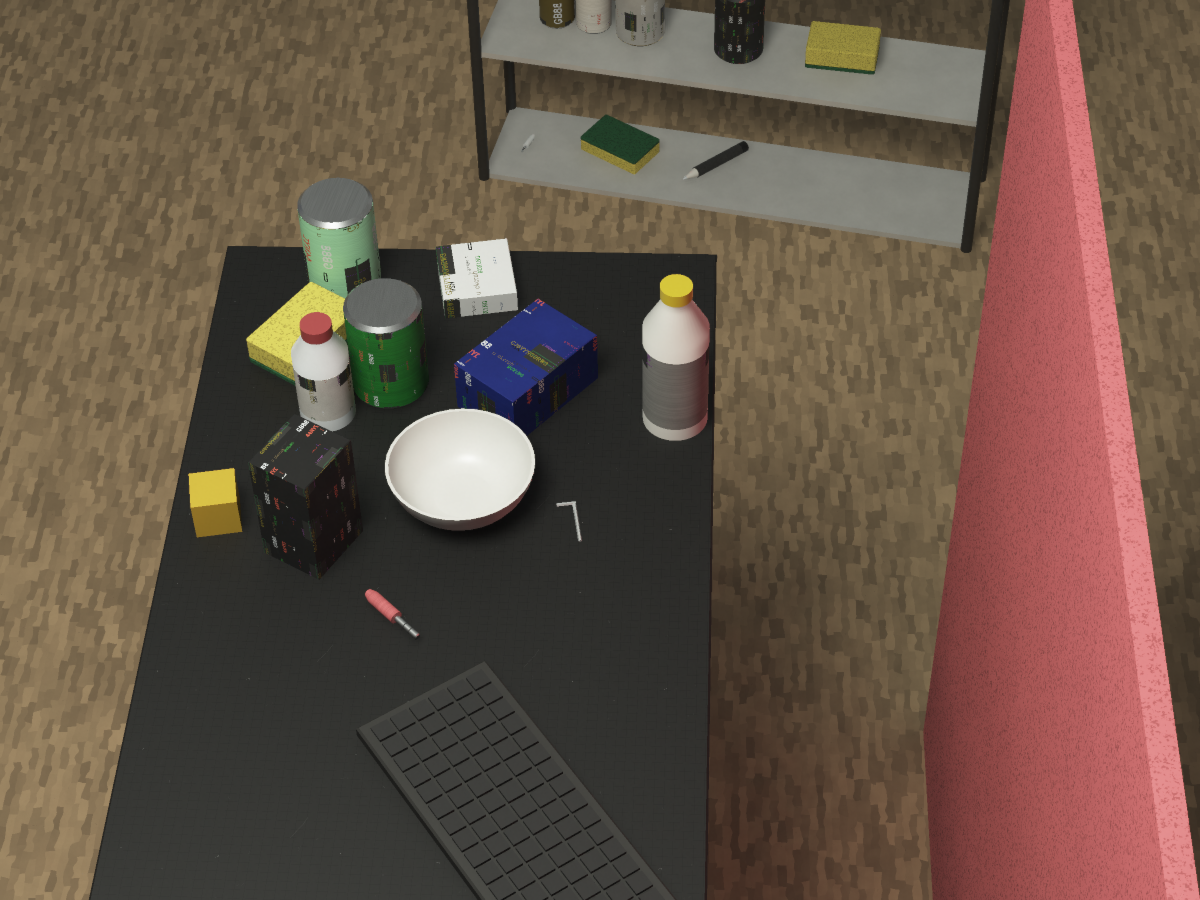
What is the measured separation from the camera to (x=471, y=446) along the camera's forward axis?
2.294 metres

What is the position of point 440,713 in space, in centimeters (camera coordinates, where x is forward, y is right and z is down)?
(208.6, -13.6, 22.5)

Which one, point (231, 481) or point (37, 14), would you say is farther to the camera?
point (37, 14)

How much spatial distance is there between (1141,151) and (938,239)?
1.307ft

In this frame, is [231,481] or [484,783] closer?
[484,783]

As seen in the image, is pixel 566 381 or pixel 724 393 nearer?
pixel 566 381

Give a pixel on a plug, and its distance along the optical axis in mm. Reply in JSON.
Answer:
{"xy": [389, 611], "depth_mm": 2168}

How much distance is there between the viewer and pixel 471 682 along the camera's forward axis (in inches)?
82.96

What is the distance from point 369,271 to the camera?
243.0 cm

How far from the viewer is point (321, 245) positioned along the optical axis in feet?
7.834

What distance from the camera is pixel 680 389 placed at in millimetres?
2265

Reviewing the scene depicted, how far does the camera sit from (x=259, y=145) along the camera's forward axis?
12.765 ft

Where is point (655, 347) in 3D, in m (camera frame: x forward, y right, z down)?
(2.234, 0.051, -0.094)

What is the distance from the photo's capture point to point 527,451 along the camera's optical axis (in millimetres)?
2254

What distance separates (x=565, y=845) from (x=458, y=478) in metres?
0.427

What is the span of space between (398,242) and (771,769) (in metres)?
1.111

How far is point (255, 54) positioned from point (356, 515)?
1990mm

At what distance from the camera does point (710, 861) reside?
2978mm

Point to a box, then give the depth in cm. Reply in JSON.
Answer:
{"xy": [306, 496], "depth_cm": 212.4}
